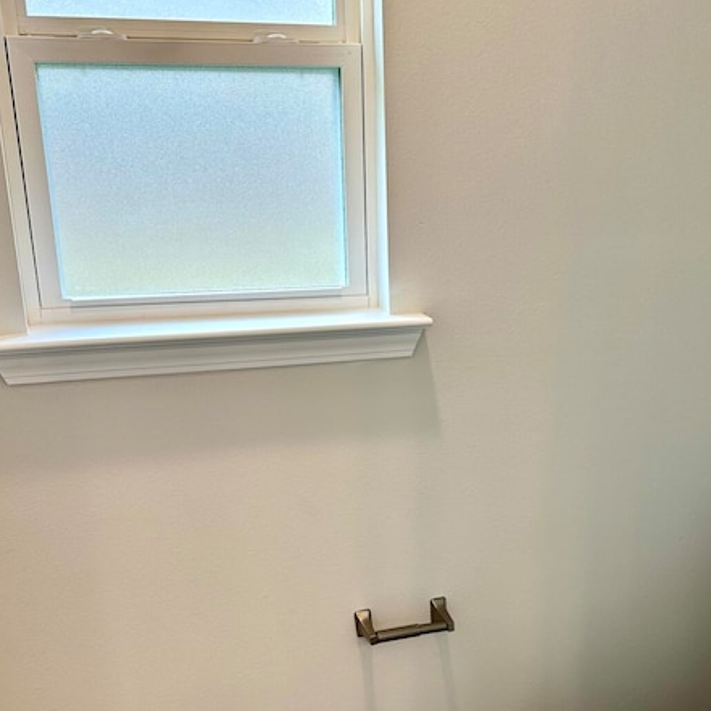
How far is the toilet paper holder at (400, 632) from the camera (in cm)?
175.7
